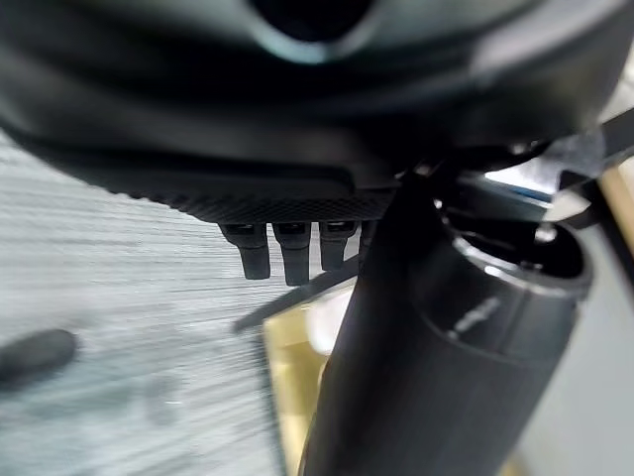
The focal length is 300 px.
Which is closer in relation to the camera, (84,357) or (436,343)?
(436,343)

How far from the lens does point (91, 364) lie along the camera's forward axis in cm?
50.7

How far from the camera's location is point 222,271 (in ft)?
2.208

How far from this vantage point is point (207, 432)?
589mm

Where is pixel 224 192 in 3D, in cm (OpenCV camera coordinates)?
(-2.3, -1.2, 6.6)

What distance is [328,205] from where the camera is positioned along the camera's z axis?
8.2 cm

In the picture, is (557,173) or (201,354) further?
(201,354)

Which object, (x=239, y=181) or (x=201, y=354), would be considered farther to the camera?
(x=201, y=354)

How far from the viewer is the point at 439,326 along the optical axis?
6.1 cm

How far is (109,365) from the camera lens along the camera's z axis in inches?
20.54

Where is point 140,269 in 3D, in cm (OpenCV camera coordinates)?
(-36.7, 3.7, 57.9)

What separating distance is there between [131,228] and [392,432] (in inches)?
25.74

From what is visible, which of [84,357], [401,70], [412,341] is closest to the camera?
[401,70]

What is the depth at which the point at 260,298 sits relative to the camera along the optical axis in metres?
0.710

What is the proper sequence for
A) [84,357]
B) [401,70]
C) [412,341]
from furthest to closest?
[84,357], [412,341], [401,70]

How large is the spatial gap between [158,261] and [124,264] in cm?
5.7

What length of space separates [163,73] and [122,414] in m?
0.657

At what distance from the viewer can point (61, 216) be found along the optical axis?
518mm

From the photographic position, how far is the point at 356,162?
59 millimetres

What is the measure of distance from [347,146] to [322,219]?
0.039 m

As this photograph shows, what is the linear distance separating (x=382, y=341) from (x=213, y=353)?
2.115 ft

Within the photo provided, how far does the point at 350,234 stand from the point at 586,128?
78 millimetres

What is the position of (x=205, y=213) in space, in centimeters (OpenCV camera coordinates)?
(-3.5, -1.0, 8.4)
